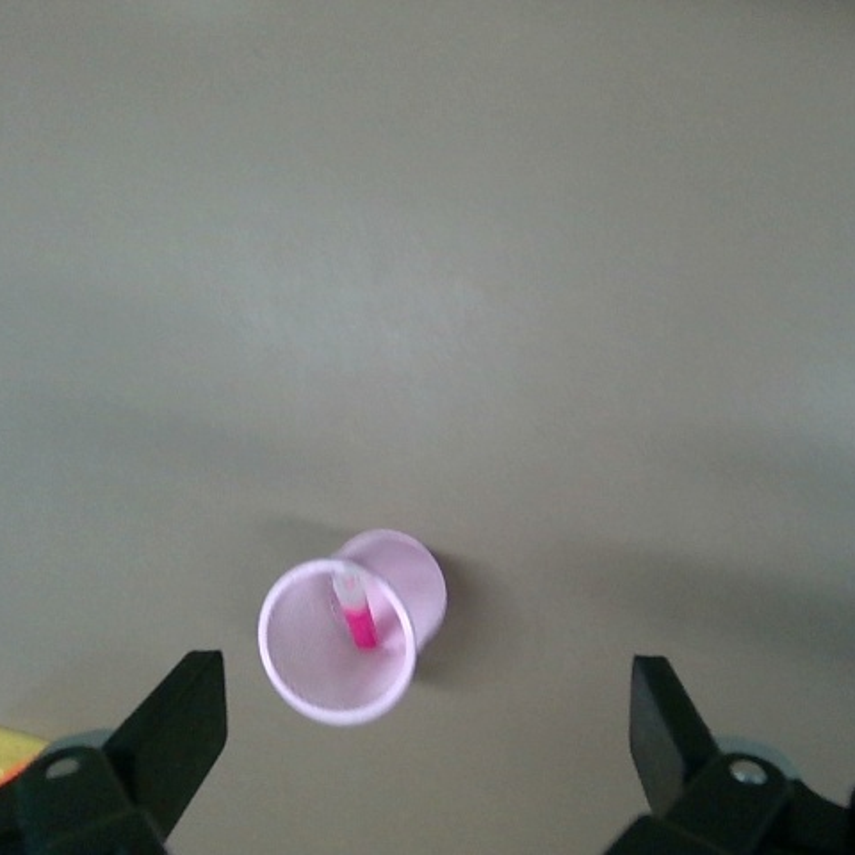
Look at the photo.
The pink cup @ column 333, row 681 — how far ahead of the fingertips along the approach axis? about 245 mm
Under 500 mm from my fingertips to the pink marker? yes
Tell me the sideways distance I'd have to cover to line up with the pink cup. left: 74 mm
